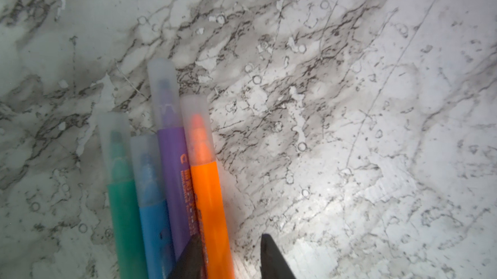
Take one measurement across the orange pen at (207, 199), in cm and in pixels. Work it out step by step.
True size ≈ 1.4 cm
Endpoints: (196, 201), (222, 197)
Size in the image = √((222 - 196)² + (201 - 197)²) = 26 px
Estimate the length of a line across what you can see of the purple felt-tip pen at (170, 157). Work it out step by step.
True size ≈ 1.5 cm
Endpoints: (161, 159), (187, 156)
Size in the image = √((187 - 161)² + (159 - 156)²) = 26 px
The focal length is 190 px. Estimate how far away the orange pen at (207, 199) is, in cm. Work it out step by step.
Distance = focal length × true size / size in the image = 190 × 1.4 / 26 = 10.2 cm
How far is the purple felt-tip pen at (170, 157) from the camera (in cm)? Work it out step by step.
Distance = focal length × true size / size in the image = 190 × 1.5 / 26 = 11.0 cm
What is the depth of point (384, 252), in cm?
11.8
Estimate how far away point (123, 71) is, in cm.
11.5
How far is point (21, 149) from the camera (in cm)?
11.4
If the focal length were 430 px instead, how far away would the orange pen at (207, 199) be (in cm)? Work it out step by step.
Distance = focal length × true size / size in the image = 430 × 1.4 / 26 = 23.2 cm
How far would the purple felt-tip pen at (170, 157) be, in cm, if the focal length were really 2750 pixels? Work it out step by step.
Distance = focal length × true size / size in the image = 2750 × 1.5 / 26 = 158.7 cm
